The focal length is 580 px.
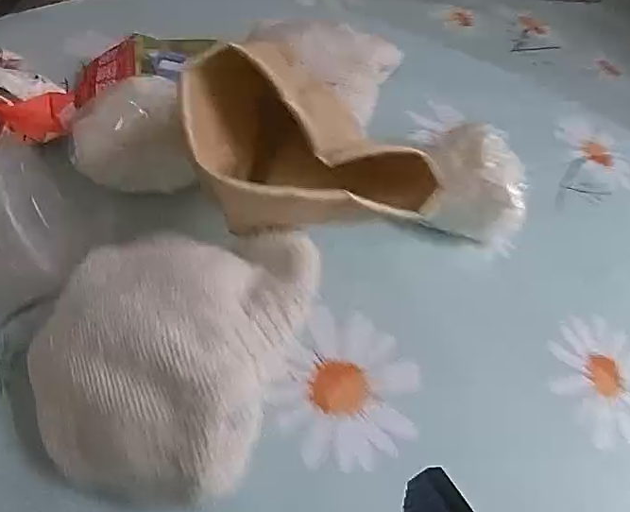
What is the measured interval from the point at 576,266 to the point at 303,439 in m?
0.17

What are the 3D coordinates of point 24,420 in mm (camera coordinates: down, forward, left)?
(53, 167, 94)

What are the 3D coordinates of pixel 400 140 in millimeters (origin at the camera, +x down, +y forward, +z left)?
(-58, 287, -44)

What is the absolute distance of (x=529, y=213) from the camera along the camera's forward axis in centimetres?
28.5

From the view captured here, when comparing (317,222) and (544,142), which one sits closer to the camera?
(317,222)

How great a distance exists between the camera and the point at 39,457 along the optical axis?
0.533 ft

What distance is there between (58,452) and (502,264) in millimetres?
201

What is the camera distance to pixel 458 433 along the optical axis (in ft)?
0.68

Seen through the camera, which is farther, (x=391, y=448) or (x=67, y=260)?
(x=391, y=448)

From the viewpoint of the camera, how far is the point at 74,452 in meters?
0.15

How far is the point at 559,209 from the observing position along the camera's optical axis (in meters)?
0.29

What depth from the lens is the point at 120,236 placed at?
21.5cm

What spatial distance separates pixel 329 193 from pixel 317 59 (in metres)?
0.10

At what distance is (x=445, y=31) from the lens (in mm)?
363

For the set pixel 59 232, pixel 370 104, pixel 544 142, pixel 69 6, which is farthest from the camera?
pixel 544 142

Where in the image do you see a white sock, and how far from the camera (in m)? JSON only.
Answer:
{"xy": [164, 377], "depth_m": 0.136}

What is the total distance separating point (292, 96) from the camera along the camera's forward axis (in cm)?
15.1

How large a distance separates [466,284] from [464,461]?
77 millimetres
